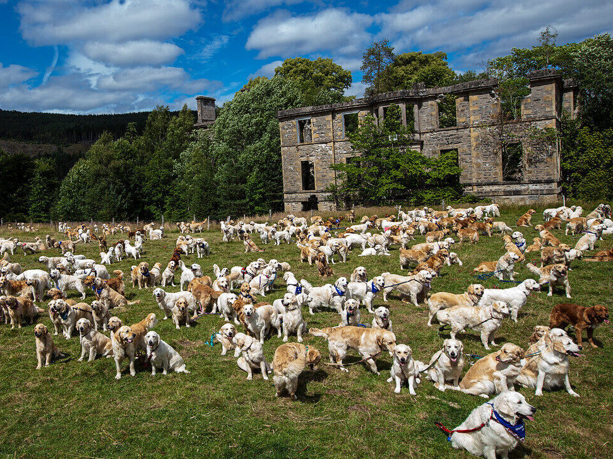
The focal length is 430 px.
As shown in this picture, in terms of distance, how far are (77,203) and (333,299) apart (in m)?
55.7

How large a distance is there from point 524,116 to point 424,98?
25.9 ft

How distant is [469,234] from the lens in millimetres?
19432

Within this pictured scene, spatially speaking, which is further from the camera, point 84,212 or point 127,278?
point 84,212

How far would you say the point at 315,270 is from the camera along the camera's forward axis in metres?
16.3

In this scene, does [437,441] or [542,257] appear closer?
[437,441]

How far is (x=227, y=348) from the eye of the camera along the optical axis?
30.6ft

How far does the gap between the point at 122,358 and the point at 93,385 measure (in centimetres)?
67

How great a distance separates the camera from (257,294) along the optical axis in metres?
13.0

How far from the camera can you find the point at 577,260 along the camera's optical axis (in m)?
15.0

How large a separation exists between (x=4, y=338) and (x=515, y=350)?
1154 cm

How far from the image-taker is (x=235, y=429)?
6.35 m

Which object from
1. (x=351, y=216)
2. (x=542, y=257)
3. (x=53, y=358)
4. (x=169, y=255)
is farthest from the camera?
(x=351, y=216)

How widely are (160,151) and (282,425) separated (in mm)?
57226

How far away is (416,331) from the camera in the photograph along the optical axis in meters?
9.91

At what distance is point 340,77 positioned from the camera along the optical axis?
6052cm

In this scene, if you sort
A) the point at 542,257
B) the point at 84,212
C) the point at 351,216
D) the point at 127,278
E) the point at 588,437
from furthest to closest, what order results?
1. the point at 84,212
2. the point at 351,216
3. the point at 127,278
4. the point at 542,257
5. the point at 588,437

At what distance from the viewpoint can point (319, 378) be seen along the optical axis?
792 cm

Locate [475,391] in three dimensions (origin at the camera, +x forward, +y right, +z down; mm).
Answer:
(7059, 2752, 2643)

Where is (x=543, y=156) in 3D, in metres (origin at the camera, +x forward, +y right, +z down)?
(32.73, 17.93, -5.52)

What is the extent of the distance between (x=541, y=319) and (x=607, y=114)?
1526 inches

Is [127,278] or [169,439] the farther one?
[127,278]

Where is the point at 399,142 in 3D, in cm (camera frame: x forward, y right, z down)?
(3588, 770, -720)
